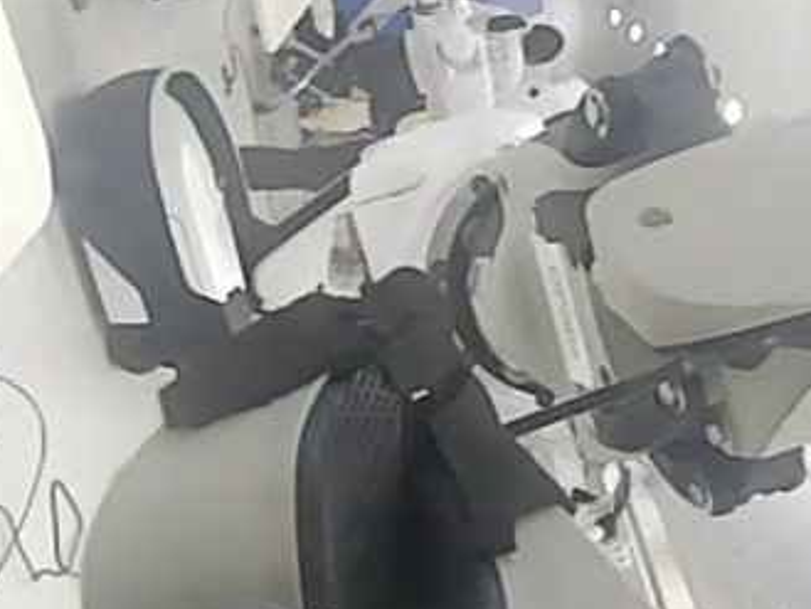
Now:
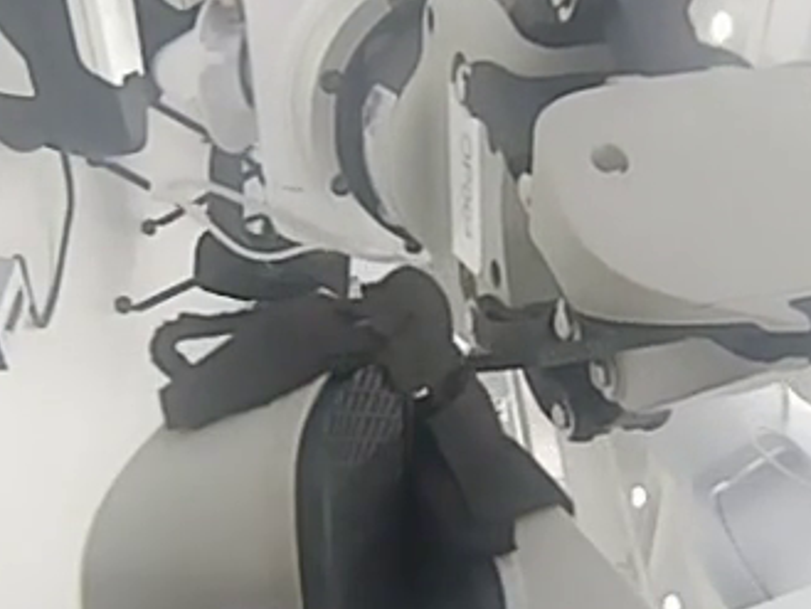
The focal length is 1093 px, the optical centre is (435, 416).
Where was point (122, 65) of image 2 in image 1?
[224, 282]
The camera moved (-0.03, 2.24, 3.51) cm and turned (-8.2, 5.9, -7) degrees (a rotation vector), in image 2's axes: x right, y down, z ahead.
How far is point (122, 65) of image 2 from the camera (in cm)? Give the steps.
Match in image 1: (224, 282)
Lens distortion: small
Corrected for the turn = (224, 282) rotated by (8.2, -5.9, 7) degrees = (125, 80)
Shift in y = 80 - 65 = 15 px
Pixels from centre = 80 - 416 = -336 px
Depth = (focal length × move down - pixels from centre × move ahead) / shift = (1093 × 2.24 - (-336) × 3.51) / 15 = (2448.32 - (-1179.36)) / 15 = 3627.68 / 15 = 241.8 cm
